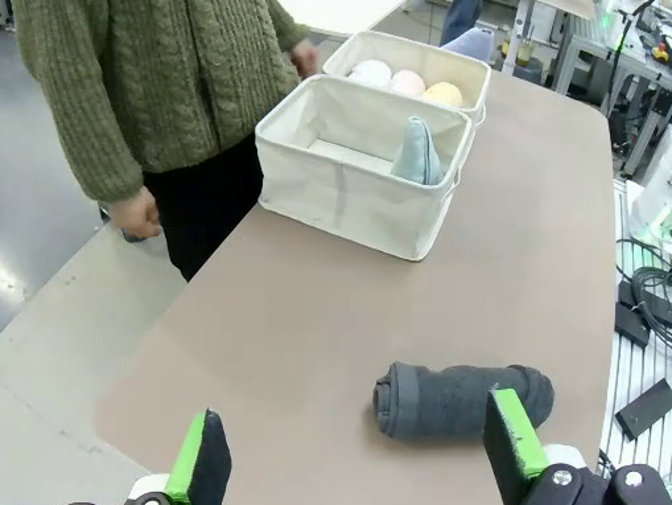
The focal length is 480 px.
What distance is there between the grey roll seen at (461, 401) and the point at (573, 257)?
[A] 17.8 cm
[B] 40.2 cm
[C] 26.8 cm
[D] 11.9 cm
[B]
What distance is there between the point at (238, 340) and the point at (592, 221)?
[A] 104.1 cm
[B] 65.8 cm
[B]
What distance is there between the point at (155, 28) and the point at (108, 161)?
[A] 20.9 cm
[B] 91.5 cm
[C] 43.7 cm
[A]
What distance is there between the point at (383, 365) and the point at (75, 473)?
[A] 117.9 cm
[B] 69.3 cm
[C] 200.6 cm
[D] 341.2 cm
[A]
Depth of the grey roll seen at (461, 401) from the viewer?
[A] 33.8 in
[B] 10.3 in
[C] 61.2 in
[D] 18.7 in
[D]
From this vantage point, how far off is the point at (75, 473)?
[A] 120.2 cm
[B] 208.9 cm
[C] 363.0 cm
[A]
